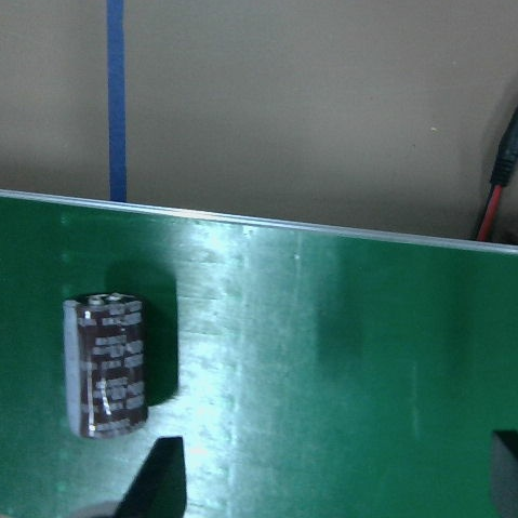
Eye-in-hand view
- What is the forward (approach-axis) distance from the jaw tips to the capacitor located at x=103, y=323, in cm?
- approximately 3.7 cm
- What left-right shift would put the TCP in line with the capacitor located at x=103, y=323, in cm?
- 8.7 cm to the left
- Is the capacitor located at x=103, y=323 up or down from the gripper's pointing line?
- up
